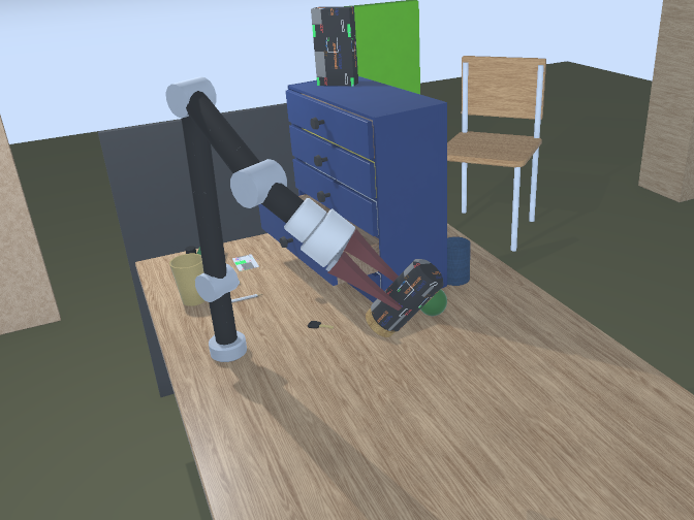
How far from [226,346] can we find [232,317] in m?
0.06

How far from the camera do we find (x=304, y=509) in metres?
1.05

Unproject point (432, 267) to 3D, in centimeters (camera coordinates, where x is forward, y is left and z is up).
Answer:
(105.4, -13.2, -1.2)

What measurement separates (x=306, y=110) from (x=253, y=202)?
2.146 ft

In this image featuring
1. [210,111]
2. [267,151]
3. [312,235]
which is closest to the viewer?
[312,235]

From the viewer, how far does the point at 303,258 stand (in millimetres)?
1597

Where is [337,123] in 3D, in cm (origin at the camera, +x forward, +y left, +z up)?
(149.5, 2.1, 30.0)

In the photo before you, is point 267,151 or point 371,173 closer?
point 371,173

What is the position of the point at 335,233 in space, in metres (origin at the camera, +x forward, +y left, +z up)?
(1.021, 0.018, 0.040)

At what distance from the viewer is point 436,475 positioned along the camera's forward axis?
109.6cm

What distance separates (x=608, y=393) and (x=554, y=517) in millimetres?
331

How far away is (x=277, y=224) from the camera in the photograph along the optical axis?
1.69 metres

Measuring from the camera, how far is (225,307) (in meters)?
1.39

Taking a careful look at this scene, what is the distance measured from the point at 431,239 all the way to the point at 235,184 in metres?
0.65

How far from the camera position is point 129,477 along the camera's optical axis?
211.2cm

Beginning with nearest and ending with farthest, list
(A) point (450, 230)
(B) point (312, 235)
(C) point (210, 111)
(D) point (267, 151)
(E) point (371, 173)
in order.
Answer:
(B) point (312, 235), (C) point (210, 111), (E) point (371, 173), (A) point (450, 230), (D) point (267, 151)

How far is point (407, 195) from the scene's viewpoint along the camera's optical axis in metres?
1.49

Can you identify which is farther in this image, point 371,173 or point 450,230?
point 450,230

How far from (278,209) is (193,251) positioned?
35.76 inches

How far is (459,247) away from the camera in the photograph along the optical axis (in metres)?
1.68

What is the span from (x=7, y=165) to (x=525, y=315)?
2120 mm

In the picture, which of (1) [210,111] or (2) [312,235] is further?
(1) [210,111]

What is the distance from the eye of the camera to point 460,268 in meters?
1.63
